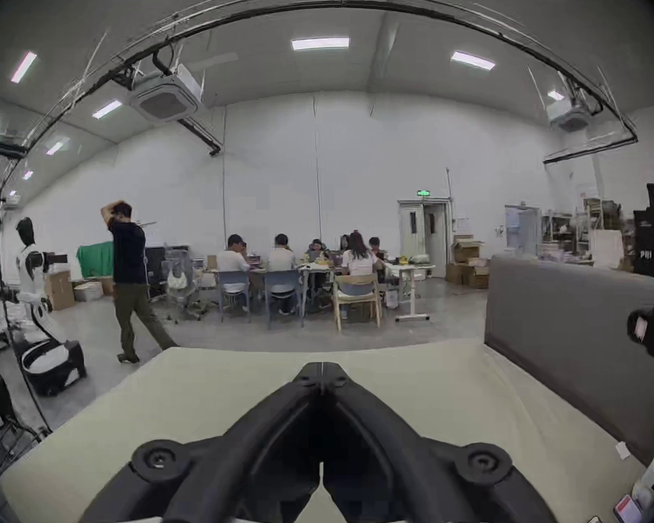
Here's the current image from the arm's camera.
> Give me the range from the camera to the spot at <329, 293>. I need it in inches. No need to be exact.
174
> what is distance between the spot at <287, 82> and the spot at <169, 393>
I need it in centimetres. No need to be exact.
692
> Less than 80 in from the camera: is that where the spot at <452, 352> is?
Yes.
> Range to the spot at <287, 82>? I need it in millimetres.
5098
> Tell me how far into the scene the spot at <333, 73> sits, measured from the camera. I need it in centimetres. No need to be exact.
484
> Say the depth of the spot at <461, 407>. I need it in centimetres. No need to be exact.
68
